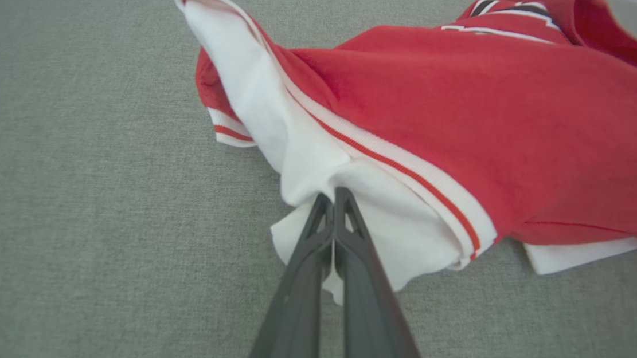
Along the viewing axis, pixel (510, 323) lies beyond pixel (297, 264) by 5.6 cm.
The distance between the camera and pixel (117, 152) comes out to 14.9 cm.
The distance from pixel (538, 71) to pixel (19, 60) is 30.1 cm.
